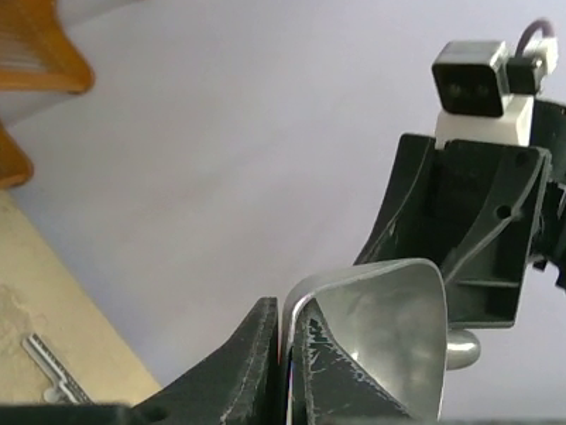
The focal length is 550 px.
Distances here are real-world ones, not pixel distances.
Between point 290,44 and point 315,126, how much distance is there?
100mm

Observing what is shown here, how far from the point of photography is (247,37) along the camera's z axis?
65.0cm

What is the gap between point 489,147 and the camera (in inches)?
12.50

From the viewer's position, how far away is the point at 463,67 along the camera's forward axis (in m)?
0.316

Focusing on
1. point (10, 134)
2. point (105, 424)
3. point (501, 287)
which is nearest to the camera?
point (105, 424)

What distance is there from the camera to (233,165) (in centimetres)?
68.4

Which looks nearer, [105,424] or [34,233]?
[105,424]

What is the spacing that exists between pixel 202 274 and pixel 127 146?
18.6 cm

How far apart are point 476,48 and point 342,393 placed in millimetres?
289

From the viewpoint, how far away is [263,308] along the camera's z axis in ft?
0.433

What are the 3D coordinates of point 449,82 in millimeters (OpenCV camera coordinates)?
(102, -80, 330)

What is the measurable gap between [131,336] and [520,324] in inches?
19.90

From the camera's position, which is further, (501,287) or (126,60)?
(126,60)

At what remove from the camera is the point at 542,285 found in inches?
26.66

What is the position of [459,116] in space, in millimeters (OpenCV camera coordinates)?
(113, -62, 346)

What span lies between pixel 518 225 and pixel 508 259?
2.0 cm

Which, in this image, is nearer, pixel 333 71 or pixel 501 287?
pixel 501 287

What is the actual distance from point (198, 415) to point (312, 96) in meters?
0.610

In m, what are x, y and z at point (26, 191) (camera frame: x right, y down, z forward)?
(-0.319, -0.026, 0.701)

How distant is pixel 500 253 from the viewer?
0.982ft

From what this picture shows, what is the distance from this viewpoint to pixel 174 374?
748 mm

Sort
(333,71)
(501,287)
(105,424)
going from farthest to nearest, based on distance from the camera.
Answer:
1. (333,71)
2. (501,287)
3. (105,424)

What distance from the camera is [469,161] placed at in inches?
12.83
